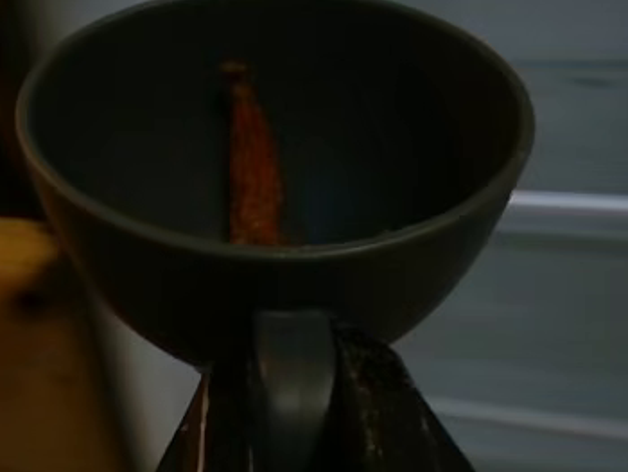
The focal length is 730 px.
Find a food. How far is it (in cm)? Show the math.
Location: (255, 173)
Endpoints: (231, 154), (276, 152)
Size in the image = sqrt((276 - 231)**2 + (154 - 152)**2) = 45 px
Physical size ~ 1.1 cm
Distance = focal length * physical size / size in the image = 730 * 1.1 / 45 = 17.8 cm
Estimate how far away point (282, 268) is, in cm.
10.0
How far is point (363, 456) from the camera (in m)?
0.077
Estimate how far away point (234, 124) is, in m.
0.180
